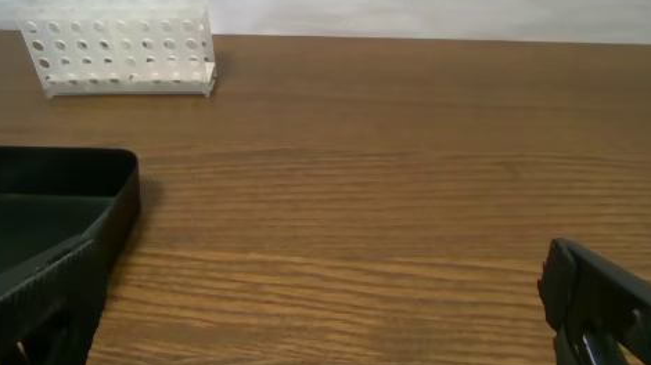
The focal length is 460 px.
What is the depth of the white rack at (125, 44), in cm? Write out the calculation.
Physical size ≈ 18.4 cm
Edge pixels: (28, 47), (212, 45)
Size in the image = sqrt((212 - 28)^2 + (47 - 45)^2) = 184 px
Depth = focal length * physical size / size in the image = 460 * 18.4 / 184 = 46.0 cm
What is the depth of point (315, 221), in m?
0.343
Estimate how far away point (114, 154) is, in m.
0.341
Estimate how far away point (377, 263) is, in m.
0.311
